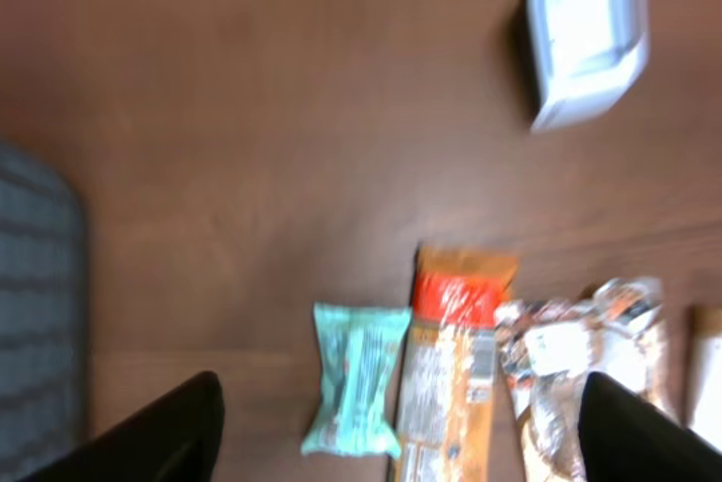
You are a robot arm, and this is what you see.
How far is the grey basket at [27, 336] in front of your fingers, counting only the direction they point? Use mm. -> Roughly 162 mm.
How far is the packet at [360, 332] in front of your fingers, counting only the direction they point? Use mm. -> Roughly 234 mm.
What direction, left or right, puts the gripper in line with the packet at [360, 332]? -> Left, as far as I can tell.
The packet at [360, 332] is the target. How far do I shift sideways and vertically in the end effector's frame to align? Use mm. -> The gripper should go 32 mm left and 164 mm down.
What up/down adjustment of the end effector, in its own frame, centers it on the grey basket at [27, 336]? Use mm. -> It's 113 mm down in the gripper's frame.
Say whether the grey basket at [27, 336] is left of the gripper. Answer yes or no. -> yes
